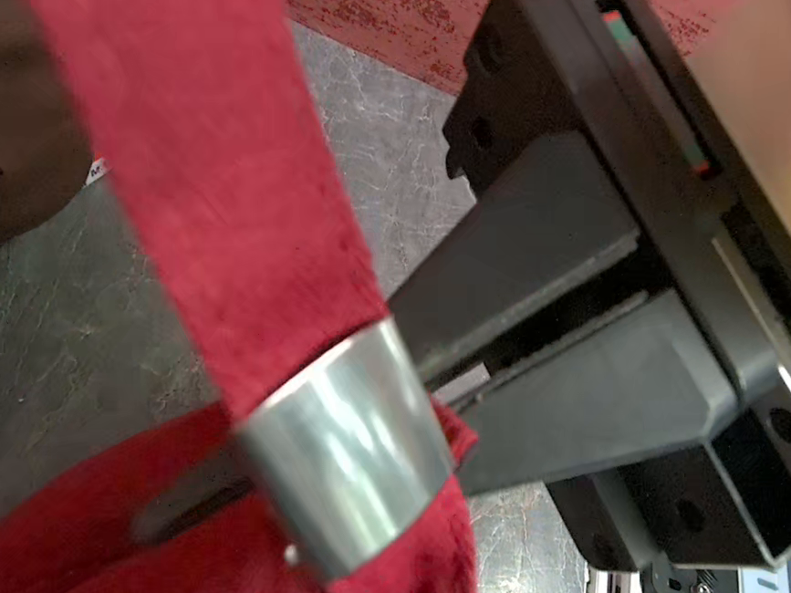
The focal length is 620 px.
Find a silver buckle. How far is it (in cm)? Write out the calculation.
Position in the image: (348, 460)
Edge pixels: (307, 366), (395, 540)
Span in pixels = √((395 - 307)² + (540 - 366)²) = 195 px
Real span ≈ 2.2 cm
Depth = focal length × real span / span in pixels = 620 × 2.2 / 195 = 7.0 cm
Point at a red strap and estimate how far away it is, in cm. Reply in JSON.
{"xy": [198, 138], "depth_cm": 5.8}
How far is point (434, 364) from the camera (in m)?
0.09
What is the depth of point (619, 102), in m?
0.10
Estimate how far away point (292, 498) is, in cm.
6.7
